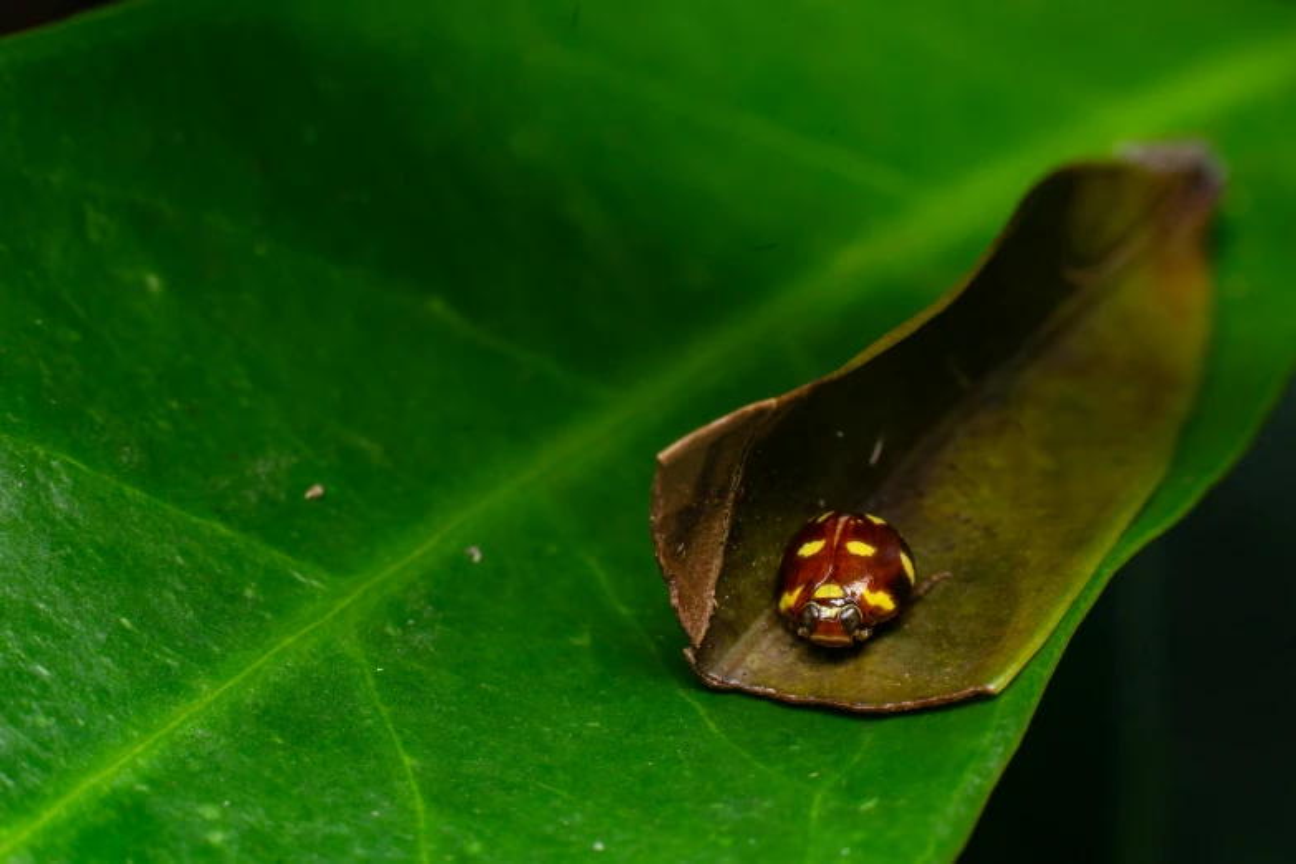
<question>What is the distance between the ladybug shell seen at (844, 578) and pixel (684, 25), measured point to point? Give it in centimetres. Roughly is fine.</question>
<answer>3 centimetres</answer>
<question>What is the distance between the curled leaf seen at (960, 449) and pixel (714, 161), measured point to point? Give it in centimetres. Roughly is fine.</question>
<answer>2 centimetres</answer>
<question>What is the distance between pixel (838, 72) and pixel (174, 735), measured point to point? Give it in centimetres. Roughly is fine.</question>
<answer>4 centimetres</answer>
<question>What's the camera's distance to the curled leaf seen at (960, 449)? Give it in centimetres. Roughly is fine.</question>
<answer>7 centimetres</answer>
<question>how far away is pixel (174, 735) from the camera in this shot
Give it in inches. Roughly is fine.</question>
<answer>2 inches</answer>
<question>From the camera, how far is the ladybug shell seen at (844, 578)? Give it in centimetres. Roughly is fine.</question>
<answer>6 centimetres</answer>
